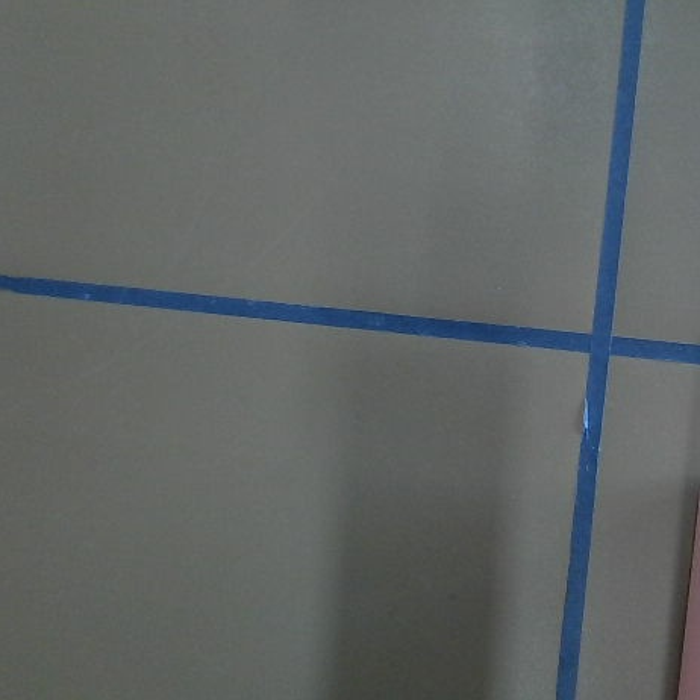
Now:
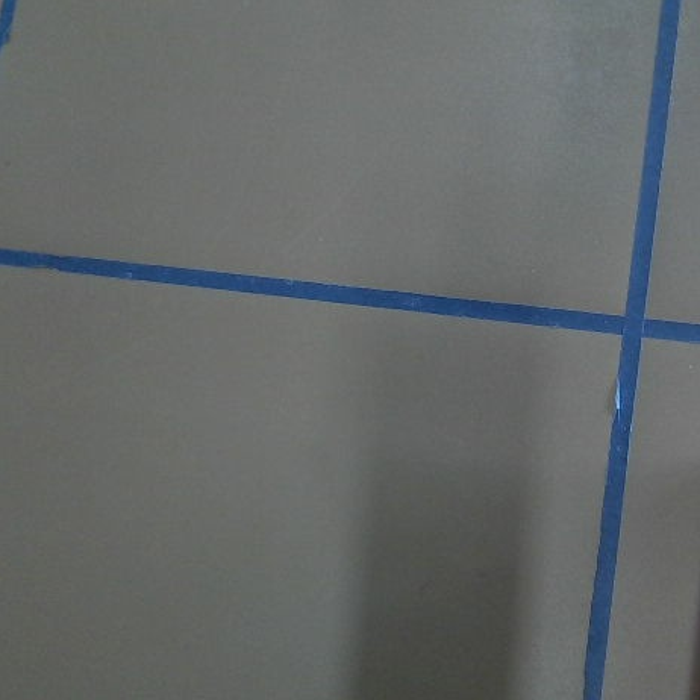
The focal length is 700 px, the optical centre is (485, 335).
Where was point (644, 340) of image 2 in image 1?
[612, 357]
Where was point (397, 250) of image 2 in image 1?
[361, 269]
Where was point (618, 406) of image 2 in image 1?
[586, 425]
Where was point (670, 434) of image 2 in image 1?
[639, 452]
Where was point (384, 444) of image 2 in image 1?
[350, 467]
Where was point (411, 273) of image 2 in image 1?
[375, 292]
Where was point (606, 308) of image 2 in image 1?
[573, 326]
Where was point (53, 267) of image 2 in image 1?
[8, 289]
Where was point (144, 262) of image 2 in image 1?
[101, 284]
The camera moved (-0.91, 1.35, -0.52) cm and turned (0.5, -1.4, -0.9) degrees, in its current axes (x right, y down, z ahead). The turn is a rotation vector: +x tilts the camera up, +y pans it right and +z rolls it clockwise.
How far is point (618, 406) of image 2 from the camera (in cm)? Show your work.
Same point in image 1: (586, 425)
Lens distortion: small
Without the rotation = (586, 425) rotated by (-0.5, 1.4, 0.9) degrees = (602, 433)
Parallax in y = 433 - 406 = 27 px
Pixels from centre = 433 - 335 = 98 px
Depth = (focal length * move down - pixels from centre * move ahead) / parallax = (700 * 1.35 - 98 * (-0.52)) / 27 = (945 - (-50.96)) / 27 = 995.96 / 27 = 36.9 cm
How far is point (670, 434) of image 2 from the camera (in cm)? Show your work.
Same point in image 1: (639, 452)
Lens distortion: small
Without the rotation = (639, 452) rotated by (-0.5, 1.4, 0.9) degrees = (655, 462)
Parallax in y = 462 - 434 = 28 px
Pixels from centre = 462 - 335 = 127 px
Depth = (focal length * move down - pixels from centre * move ahead) / parallax = (700 * 1.35 - 127 * (-0.52)) / 28 = (945 - (-66.04)) / 28 = 1011.04 / 28 = 36.1 cm
